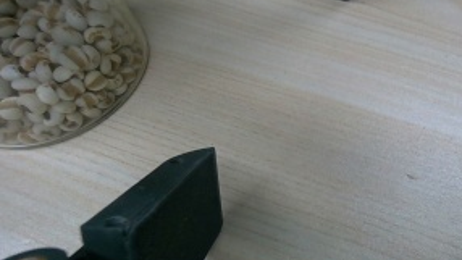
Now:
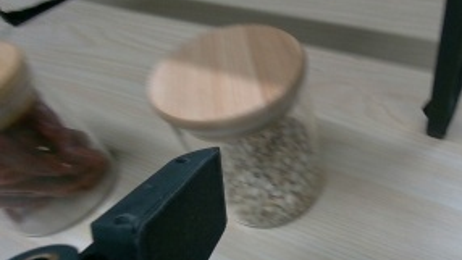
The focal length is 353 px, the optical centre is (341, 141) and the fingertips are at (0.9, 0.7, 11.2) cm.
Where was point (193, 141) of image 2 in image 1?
out of view
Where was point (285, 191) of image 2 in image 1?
[39, 80]
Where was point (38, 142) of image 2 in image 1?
out of view
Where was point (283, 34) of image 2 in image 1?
out of view
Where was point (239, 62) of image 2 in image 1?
out of view
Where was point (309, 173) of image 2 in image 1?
[86, 48]
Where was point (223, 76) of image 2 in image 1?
out of view
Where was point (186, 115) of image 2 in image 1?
out of view
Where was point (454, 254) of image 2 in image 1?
[339, 177]
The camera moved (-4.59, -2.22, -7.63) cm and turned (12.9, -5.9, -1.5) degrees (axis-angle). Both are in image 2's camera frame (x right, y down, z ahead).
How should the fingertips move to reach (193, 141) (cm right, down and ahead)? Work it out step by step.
Same point in image 1: out of view, so can't triangulate
Depth ≈ 15.9 cm
Right of the camera = (x - centre x) × depth / focal length = (193 - 341) × 15.9 / 353 = -6.7 cm
Down from the camera = (y - centre y) × depth / focal length = (141 - 141) × 15.9 / 353 = 0.0 cm
Offset = (right, down, depth) - fingertips = (-6.7, 0.0, 15.9) - (0.9, 0.7, 11.2) = (-7.6, -0.7, 4.7) cm
Would closing now pinch that exact spot? no
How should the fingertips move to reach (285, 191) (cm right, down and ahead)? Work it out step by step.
Same point in image 1: (39, 80)
Lens distortion: small
Without the rotation = (39, 80) rotated by (-12.9, 5.9, 1.5) degrees = (101, 155)
Disparity in x = 101 - 285 = -184 px
Pixels from centre = 101 - 341 = -240 px
Depth = (focal length × move right - pixels from centre × move ahead) / disparity = (353 × (-4.59) - (-240) × (-7.63)) / (-184) = (-1620.27 - 1831.2) / (-184) = -3451.47 / (-184) = 18.8 cm
Right of the camera = (x - centre x) × depth / focal length = (285 - 341) × 18.8 / 353 = -3.0 cm
Down from the camera = (y - centre y) × depth / focal length = (191 - 141) × 18.8 / 353 = 2.7 cm
Offset = (right, down, depth) - fingertips = (-3.0, 2.7, 18.8) - (0.9, 0.7, 11.2) = (-3.9, 2.0, 7.6) cm
Would closing now pinch that exact spot? no
